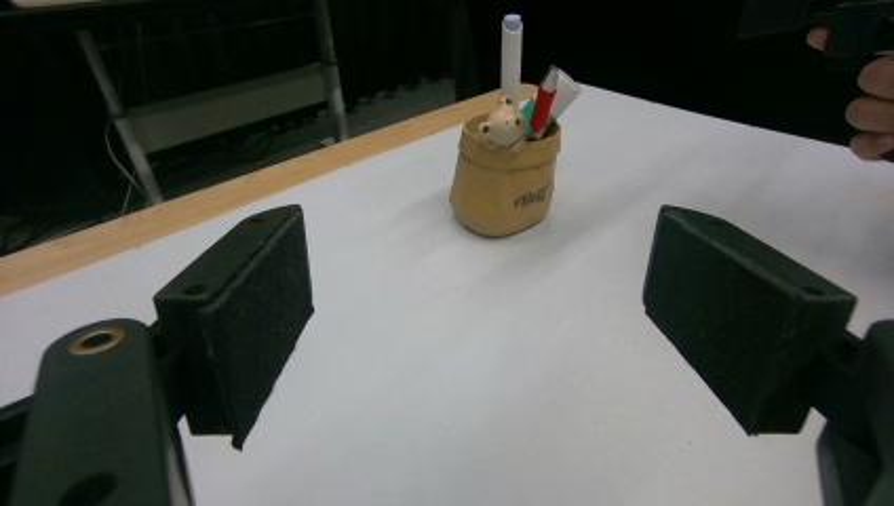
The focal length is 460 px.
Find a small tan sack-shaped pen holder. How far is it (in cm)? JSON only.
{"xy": [500, 190], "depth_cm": 33.9}
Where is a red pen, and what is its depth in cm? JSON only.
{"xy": [551, 79], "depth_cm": 27.7}
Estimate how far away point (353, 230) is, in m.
0.38
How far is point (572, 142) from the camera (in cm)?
51.2
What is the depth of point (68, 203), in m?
1.50
